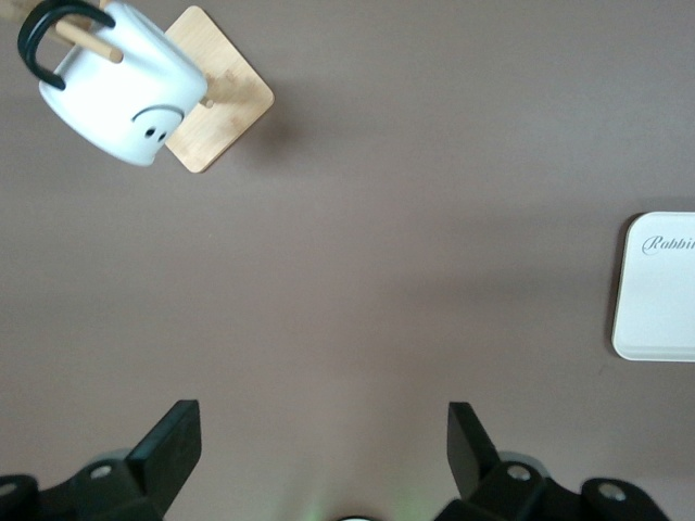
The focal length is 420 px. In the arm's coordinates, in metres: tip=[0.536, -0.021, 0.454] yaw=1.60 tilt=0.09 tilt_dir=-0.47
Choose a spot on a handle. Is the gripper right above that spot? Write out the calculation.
Handle: pixel (35, 27)
Going straight down, the gripper lands at: (357, 254)
Error right in the image ≈ -0.190 m
Error up in the image ≈ 0.197 m
Image right, in the arm's axes = (cos(yaw), sin(yaw)) = (cos(1.60), sin(1.60)) = (-0.029, 1.000)
Image up, in the arm's axes = (-sin(yaw), cos(yaw)) = (-1.000, -0.029)
Move = error right × image right + error up × image up = -0.190 × (-0.029, 1.000) + 0.197 × (-1.000, -0.029) = (-0.191, -0.196) m
Target = tip + move = (0.536, -0.021) + (-0.191, -0.196) = (0.345, -0.217) m
Distance to move = √((-0.191)² + (-0.196)²) = 0.274 m
Lined up (within 0.02 m)? 0.274 ≥ 0.02, so no
